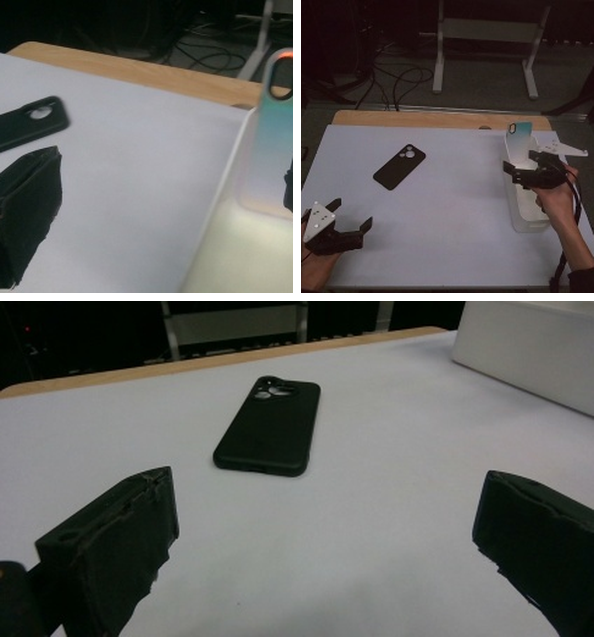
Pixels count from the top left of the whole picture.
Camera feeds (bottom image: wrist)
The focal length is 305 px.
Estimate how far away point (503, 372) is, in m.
0.399
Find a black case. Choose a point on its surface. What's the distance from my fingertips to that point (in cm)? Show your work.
Where the fingertips would meet: pixel (323, 489), depth ≈ 11.4 cm
Black case: pixel (270, 427), depth ≈ 28.1 cm
Forward = object depth - fingertip depth = 28.1 - 11.4 = 16.7 cm
Right of the fingertips ≈ -3.4 cm
Down from the fingertips ≈ -4.6 cm
Distance = √(forward² + right² + down²) = √(16.7² + (-3.4)² + (-4.6)²) = 17.7 cm
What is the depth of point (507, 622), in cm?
16.1
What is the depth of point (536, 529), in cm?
7.0
